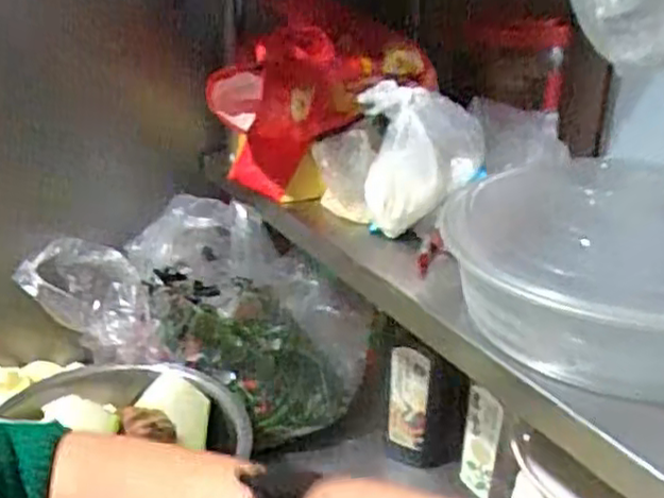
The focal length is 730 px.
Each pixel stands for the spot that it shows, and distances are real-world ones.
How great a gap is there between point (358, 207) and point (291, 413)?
286 mm

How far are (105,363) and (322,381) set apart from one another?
272 millimetres

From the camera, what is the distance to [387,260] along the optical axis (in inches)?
29.49

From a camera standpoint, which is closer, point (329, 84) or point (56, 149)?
point (329, 84)

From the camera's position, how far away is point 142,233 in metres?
0.911

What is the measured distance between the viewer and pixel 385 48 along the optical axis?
2.505 feet

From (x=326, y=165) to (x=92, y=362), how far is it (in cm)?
40.3

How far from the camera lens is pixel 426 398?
0.839 m

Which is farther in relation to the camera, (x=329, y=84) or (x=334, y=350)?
(x=334, y=350)

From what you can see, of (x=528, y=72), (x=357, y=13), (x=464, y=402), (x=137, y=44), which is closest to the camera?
(x=357, y=13)

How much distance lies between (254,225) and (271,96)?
0.144 meters

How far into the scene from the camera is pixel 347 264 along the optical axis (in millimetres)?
826

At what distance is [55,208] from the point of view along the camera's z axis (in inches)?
36.99

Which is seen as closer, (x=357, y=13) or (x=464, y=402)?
(x=357, y=13)

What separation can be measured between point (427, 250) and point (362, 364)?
26.7 centimetres

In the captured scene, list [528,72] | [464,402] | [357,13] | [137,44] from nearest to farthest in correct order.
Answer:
1. [357,13]
2. [137,44]
3. [464,402]
4. [528,72]

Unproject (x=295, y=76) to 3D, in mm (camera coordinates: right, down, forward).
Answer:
(-37, -177, 751)

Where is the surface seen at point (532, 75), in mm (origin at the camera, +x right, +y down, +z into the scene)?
(240, -208, 894)

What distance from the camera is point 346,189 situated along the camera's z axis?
0.807m

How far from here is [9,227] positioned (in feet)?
3.256

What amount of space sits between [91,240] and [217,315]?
214 millimetres

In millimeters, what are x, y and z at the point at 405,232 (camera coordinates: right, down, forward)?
(73, -17, 740)

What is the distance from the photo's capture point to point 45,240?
983 mm
